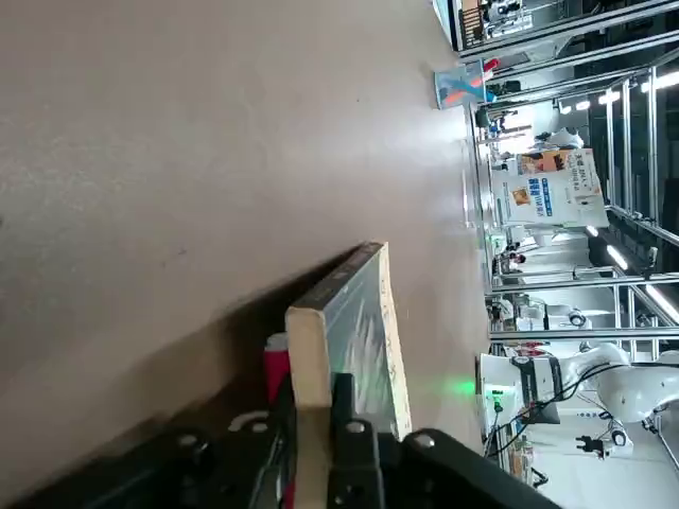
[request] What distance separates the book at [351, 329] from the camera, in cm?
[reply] It's roughly 16.8 centimetres from the lens.
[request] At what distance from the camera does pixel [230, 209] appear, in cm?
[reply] Pixel [230, 209] sits about 17.0 centimetres away.
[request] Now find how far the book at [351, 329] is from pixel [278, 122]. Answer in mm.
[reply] Approximately 117 millimetres.
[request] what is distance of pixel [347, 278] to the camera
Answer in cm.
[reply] Around 17.5 centimetres.
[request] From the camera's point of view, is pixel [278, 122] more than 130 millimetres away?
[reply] Yes.
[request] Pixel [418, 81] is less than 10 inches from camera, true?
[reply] No.
